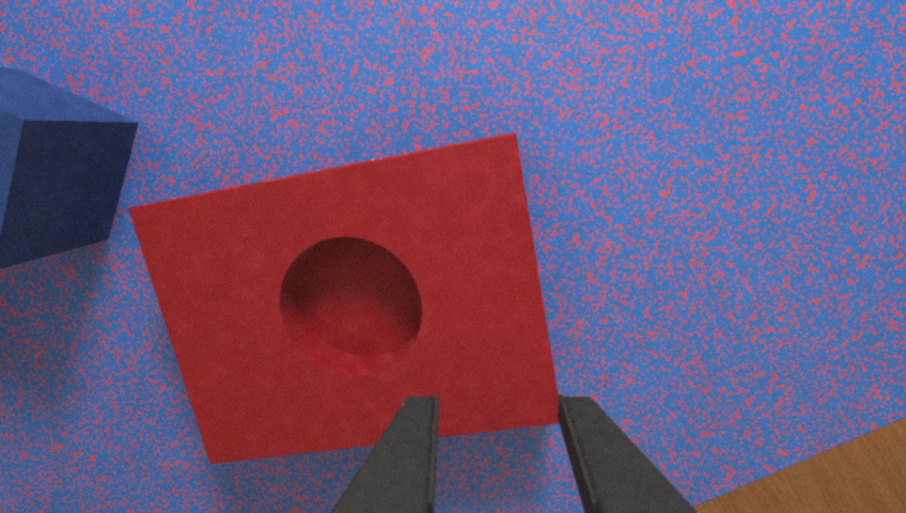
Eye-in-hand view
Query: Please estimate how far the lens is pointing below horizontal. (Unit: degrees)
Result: 76 degrees
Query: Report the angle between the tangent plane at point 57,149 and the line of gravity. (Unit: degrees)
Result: 0 degrees
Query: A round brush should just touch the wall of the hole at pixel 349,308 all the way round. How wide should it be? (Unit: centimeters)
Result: 4 centimetres
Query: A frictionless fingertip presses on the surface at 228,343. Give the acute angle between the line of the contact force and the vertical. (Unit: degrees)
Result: 0 degrees
